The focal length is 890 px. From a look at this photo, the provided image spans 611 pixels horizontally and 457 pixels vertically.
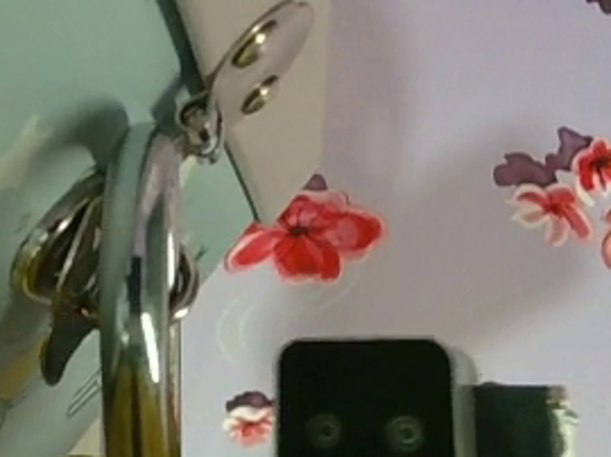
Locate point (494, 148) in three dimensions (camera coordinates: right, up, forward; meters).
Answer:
(0.136, 0.060, 0.689)

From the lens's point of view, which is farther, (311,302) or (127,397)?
(311,302)

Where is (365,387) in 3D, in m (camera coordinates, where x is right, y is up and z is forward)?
(0.013, -0.035, 0.206)

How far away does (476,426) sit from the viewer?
20.2 centimetres

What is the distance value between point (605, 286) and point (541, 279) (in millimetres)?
42

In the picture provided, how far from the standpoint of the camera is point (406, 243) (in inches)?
26.44

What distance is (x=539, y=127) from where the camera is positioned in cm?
69.3

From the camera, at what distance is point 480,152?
0.688 metres

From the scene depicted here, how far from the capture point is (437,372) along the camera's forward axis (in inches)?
7.99

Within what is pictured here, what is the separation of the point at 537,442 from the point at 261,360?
0.459 metres

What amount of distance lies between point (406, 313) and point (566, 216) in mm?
135

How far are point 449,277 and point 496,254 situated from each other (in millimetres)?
37

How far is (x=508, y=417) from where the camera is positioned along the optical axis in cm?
20.2

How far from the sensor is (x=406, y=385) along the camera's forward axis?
0.204 metres

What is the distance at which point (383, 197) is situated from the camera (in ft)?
2.231
